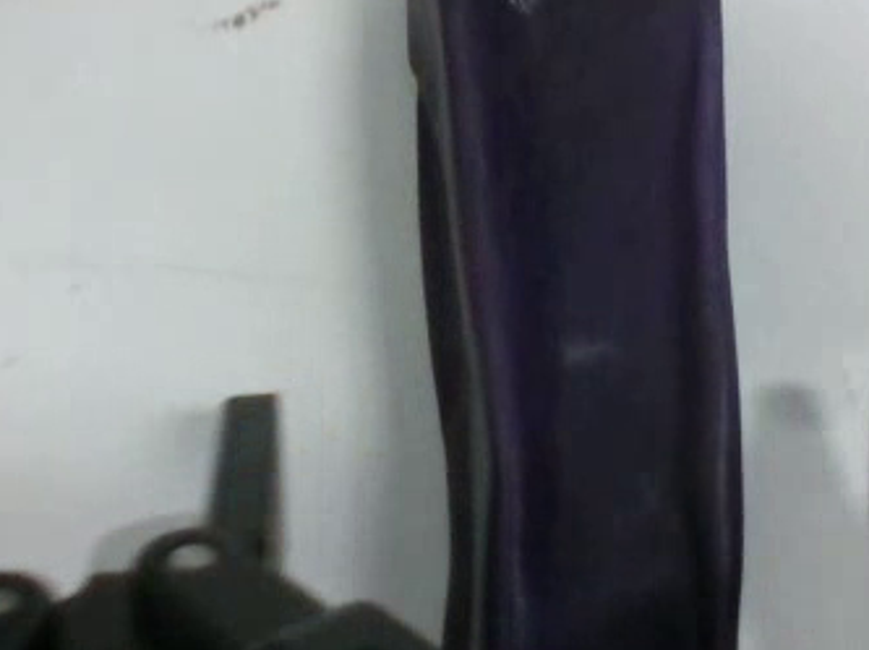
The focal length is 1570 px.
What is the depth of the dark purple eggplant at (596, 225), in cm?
20.0
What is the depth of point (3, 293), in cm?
21.3
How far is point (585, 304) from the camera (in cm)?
19.4
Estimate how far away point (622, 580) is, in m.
0.189
